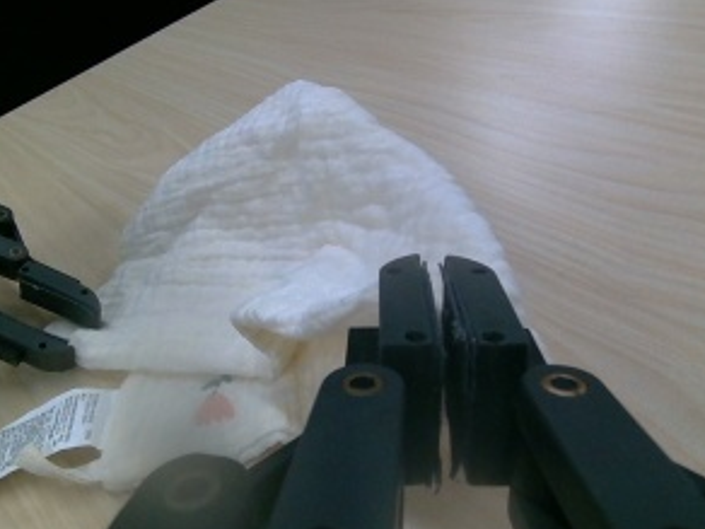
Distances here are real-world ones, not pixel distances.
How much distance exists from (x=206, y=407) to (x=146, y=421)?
26 millimetres

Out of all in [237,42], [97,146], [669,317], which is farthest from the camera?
[237,42]

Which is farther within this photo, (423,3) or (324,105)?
(423,3)

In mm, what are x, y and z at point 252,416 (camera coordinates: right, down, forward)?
(-37, 57, 199)

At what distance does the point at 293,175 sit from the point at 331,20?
306 millimetres

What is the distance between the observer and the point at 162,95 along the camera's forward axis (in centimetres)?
45.5

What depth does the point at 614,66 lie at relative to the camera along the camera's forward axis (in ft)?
1.009

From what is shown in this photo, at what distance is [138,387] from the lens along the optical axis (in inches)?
8.84

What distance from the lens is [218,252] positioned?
0.246m

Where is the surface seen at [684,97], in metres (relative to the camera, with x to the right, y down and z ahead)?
(0.179, -0.090, 0.270)

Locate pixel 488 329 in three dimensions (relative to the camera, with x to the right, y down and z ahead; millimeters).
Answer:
(21, 10, 81)

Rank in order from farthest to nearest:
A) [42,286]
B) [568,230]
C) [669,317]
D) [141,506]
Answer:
[42,286]
[568,230]
[669,317]
[141,506]

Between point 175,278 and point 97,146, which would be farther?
point 97,146

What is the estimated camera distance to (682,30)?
0.316m

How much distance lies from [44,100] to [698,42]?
1.829ft

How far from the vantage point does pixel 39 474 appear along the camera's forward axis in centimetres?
20.7

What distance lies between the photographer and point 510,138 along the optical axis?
284 mm

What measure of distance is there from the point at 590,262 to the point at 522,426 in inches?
6.46

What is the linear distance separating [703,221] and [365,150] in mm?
145

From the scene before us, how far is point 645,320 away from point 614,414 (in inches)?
5.77

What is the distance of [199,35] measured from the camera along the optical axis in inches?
21.50

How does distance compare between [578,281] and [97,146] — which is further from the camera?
[97,146]

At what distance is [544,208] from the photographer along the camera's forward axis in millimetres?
240
